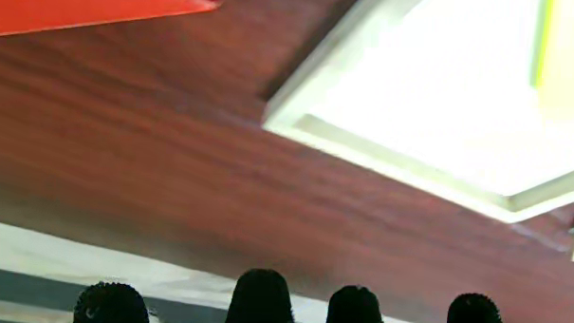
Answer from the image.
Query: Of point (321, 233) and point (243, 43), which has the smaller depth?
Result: point (243, 43)
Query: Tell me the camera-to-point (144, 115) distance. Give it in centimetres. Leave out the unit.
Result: 27.2
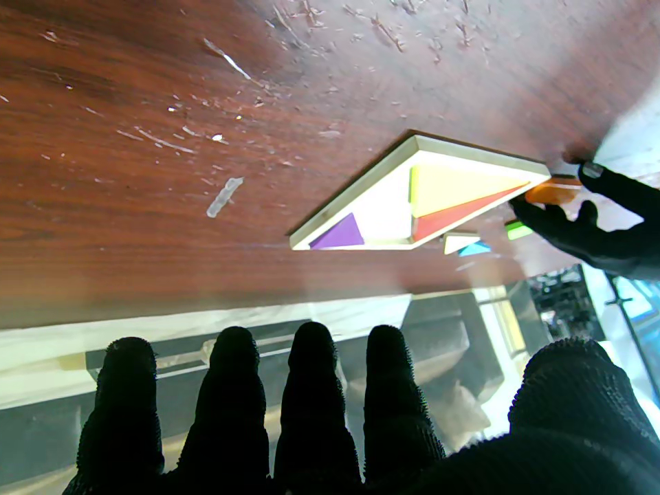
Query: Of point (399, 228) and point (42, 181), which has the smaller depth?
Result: point (42, 181)
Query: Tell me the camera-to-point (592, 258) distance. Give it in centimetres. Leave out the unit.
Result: 33.9
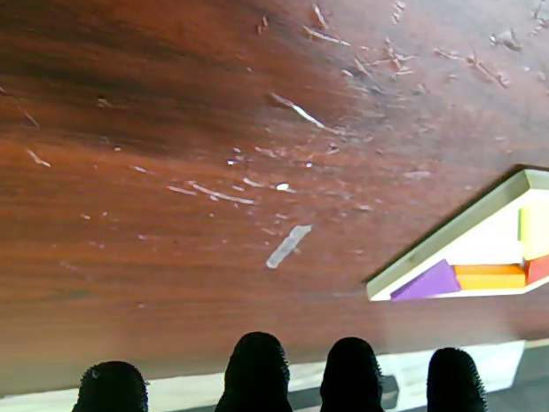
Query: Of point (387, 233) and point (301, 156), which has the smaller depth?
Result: point (301, 156)
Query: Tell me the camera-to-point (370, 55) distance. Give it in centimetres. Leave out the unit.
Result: 14.8
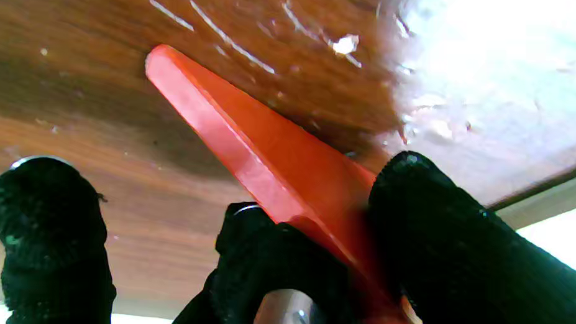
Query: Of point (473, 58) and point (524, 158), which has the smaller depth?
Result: point (473, 58)
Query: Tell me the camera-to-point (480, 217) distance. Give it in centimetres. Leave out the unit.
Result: 6.7
